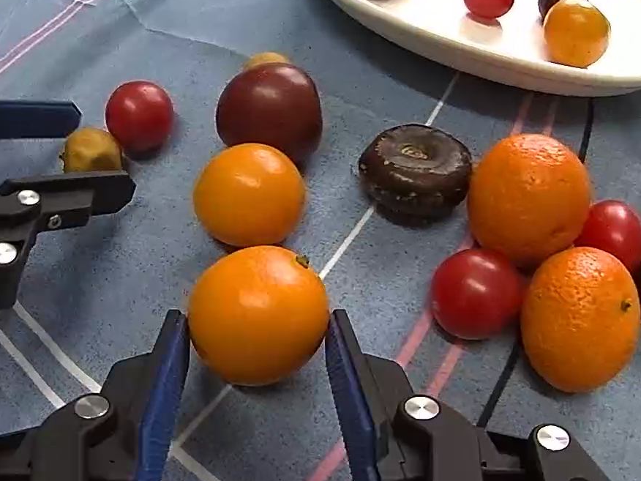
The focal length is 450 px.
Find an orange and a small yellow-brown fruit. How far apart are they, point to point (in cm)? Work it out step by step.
Orange: at (259, 315), depth ≈ 10.5 cm
Small yellow-brown fruit: at (91, 148), depth ≈ 17.3 cm
Difference across the image ≈ 8.4 cm
Depth difference = 17.3 - 10.5 = 6.8 cm
Total distance = sqrt(difference across the image^2 + depth difference^2) = sqrt(8.4^2 + 6.8^2) = 10.8 cm
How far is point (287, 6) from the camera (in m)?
0.253
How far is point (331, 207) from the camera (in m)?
0.168
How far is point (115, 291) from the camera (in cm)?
15.8
